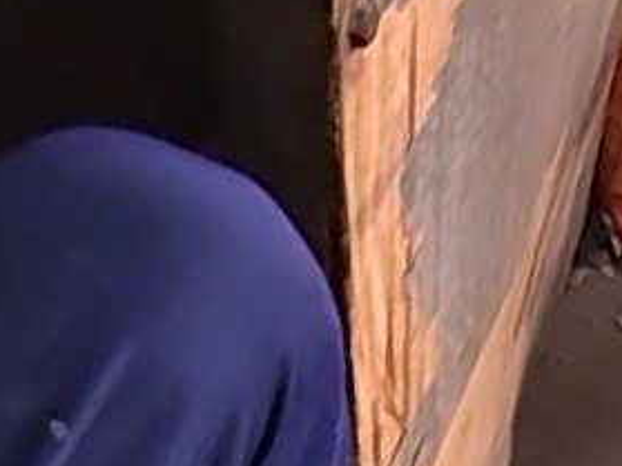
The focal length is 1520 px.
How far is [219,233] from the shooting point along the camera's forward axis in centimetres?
34.0

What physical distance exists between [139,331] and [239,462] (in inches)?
1.68

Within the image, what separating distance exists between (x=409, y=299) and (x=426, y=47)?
8.3cm

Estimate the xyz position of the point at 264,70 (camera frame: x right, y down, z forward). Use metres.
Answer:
(-0.012, -0.041, 0.385)

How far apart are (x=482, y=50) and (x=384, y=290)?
0.337 feet

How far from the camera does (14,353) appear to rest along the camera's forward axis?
1.038ft

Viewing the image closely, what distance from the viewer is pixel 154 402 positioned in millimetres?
317

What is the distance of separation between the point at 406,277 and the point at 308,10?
0.121 meters

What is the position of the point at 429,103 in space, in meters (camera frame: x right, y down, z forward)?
(0.033, -0.036, 0.427)

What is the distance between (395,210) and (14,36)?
0.294 meters

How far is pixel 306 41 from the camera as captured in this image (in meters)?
0.364

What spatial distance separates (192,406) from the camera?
321 mm

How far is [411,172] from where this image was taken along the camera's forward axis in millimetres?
433

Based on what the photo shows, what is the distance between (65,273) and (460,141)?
200mm

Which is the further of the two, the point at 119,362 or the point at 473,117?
the point at 473,117

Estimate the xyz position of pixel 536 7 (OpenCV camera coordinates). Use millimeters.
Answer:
(82, -83, 549)

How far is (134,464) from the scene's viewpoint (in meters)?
0.320

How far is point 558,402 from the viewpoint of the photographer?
918 mm

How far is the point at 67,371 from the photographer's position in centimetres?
31.3

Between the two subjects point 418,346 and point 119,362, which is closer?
point 119,362
